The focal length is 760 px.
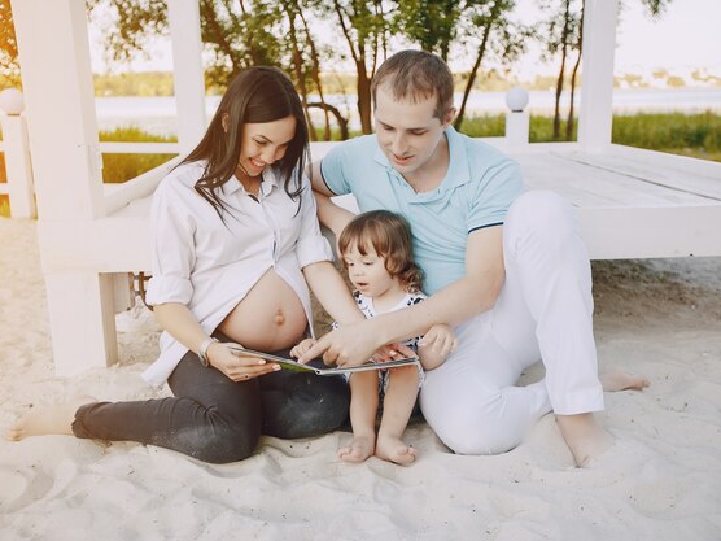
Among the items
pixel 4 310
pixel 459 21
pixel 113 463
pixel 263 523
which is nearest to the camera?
pixel 263 523

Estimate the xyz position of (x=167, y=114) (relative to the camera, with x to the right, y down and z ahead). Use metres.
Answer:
(-2.53, -2.05, 9.93)

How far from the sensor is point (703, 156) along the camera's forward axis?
11.0m

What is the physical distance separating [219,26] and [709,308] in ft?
18.5

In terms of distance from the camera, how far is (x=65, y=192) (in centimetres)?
261

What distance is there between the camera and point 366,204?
7.70 ft

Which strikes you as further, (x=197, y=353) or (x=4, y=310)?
(x=4, y=310)

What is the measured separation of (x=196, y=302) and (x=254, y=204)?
1.09 ft

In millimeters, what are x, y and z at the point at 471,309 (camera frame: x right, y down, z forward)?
(307, 108, 2098)

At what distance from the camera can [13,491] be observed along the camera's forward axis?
75.1 inches

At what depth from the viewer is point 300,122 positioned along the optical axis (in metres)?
2.13

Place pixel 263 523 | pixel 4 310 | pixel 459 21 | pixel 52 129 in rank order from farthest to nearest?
1. pixel 459 21
2. pixel 4 310
3. pixel 52 129
4. pixel 263 523

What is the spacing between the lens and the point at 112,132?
9759mm

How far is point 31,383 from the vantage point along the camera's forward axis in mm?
2738

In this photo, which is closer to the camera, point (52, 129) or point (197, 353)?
point (197, 353)

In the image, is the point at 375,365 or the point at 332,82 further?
the point at 332,82

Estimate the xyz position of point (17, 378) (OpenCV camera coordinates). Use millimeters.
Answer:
(-1306, 410, 2868)

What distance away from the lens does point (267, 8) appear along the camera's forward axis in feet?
24.7

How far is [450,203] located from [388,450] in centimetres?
72

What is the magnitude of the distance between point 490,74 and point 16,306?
5775mm

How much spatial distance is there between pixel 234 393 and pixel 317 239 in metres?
0.55

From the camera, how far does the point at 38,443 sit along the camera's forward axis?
7.00 feet

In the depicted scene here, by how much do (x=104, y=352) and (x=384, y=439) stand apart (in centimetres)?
126
